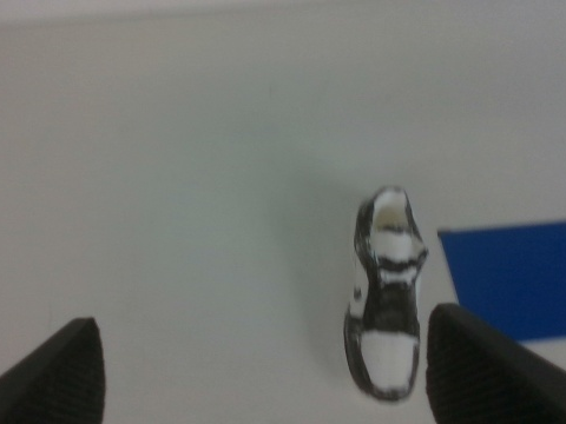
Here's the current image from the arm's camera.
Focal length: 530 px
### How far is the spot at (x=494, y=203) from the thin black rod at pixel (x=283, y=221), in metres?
Can't see any thin black rod

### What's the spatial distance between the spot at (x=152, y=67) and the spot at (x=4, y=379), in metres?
0.51 m

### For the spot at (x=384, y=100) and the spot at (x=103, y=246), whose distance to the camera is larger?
The spot at (x=384, y=100)

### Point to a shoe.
(x=387, y=293)

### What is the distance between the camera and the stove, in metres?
No stove in view

